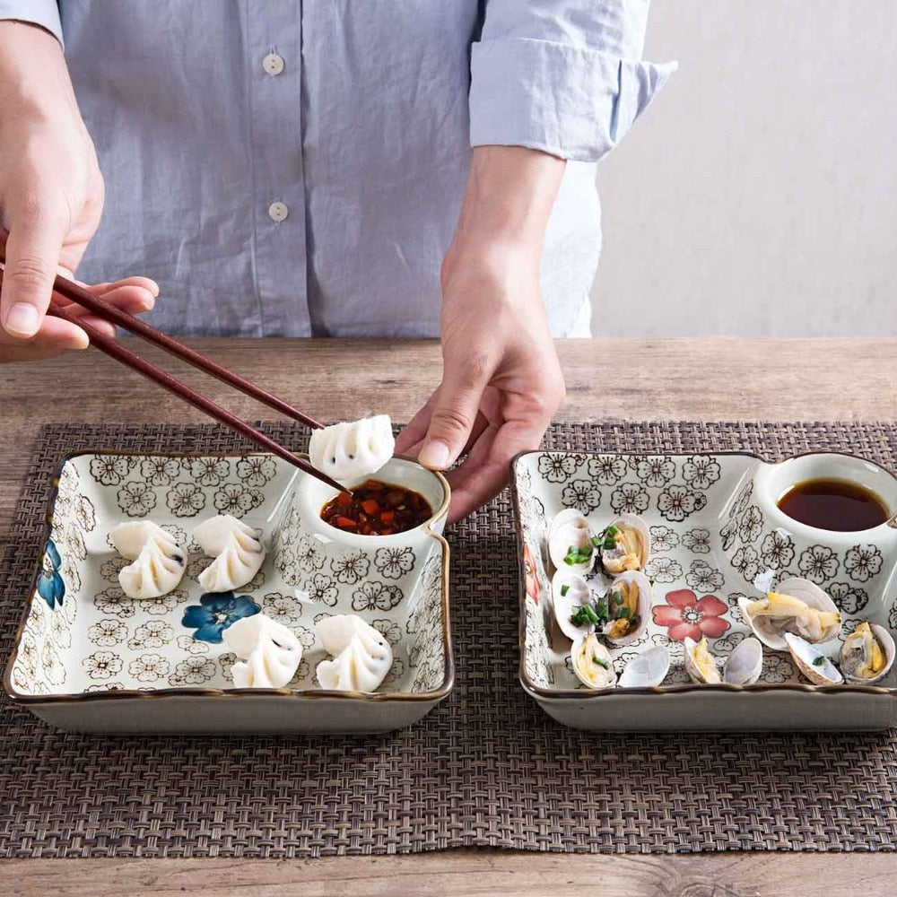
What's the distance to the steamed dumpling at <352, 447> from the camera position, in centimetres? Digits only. 81.2
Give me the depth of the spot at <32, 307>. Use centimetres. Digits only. 74.6
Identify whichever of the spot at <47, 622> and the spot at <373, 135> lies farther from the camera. spot at <373, 135>
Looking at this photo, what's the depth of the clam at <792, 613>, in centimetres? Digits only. 78.8
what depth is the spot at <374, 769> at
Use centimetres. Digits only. 74.3
